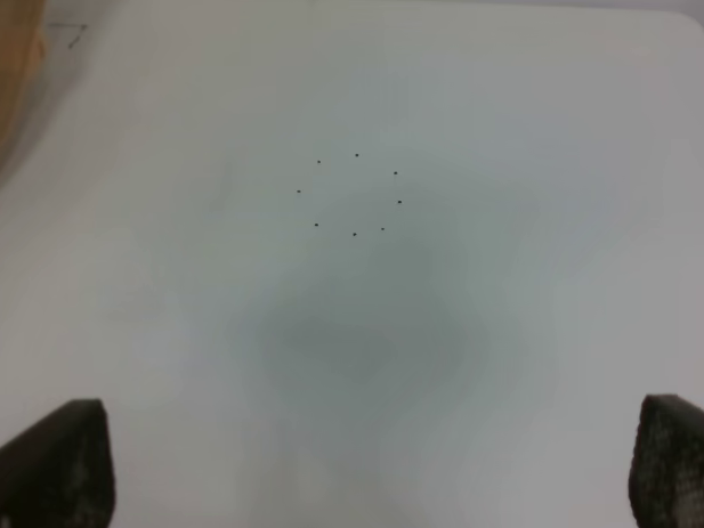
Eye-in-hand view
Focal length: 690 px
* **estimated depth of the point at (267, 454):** 38.9 centimetres
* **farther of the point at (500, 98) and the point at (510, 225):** the point at (500, 98)
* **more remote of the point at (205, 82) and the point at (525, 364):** the point at (205, 82)
